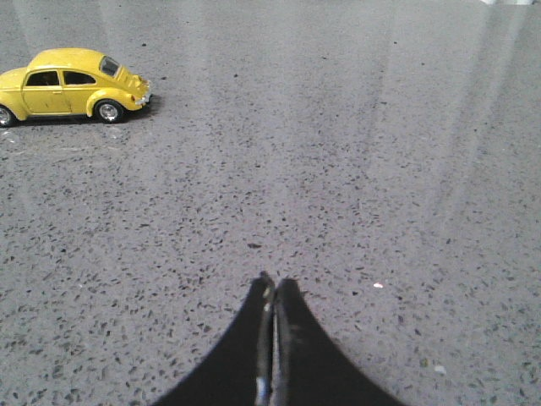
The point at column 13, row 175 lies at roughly 23.3 cm from the camera.
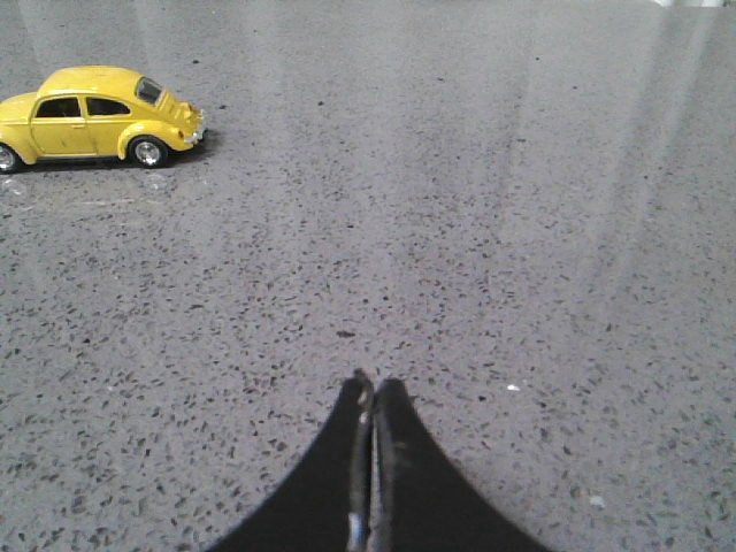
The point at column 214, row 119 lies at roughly 33.2 cm from the camera.
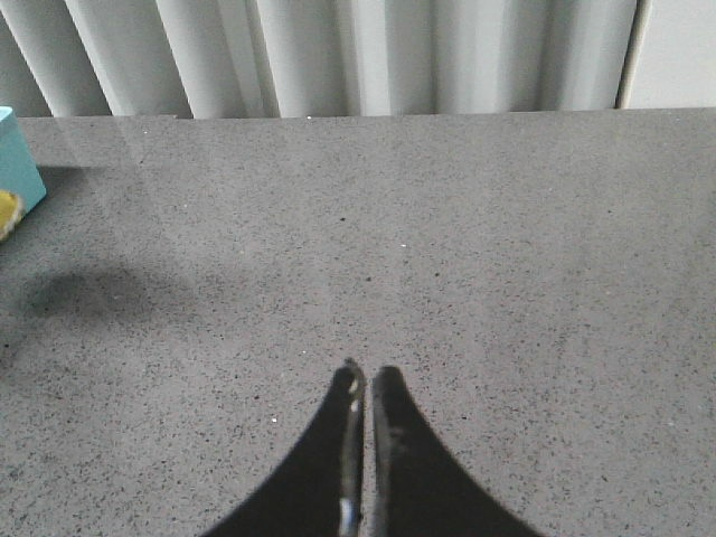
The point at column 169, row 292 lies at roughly 49.0 cm from the camera.
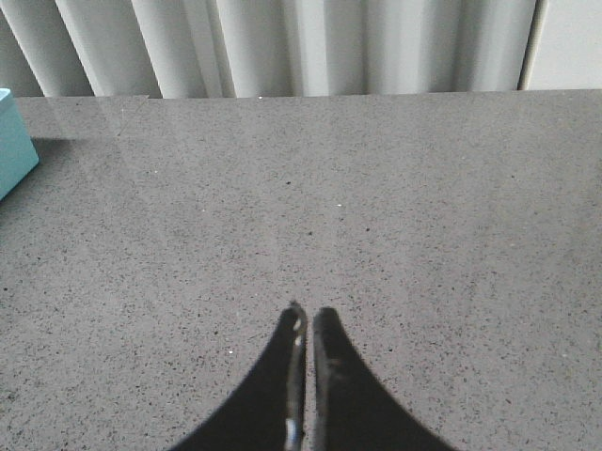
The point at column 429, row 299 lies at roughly 40.2 cm from the camera.
